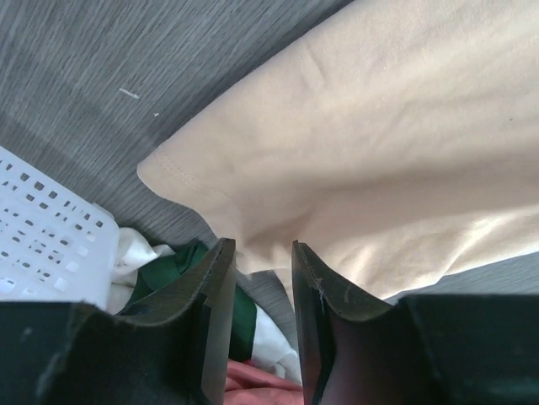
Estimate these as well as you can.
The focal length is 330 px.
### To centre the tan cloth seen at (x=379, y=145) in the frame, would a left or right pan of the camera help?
right

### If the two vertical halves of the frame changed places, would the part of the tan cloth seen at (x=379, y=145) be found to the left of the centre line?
yes

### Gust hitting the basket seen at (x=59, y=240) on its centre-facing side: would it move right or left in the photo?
left

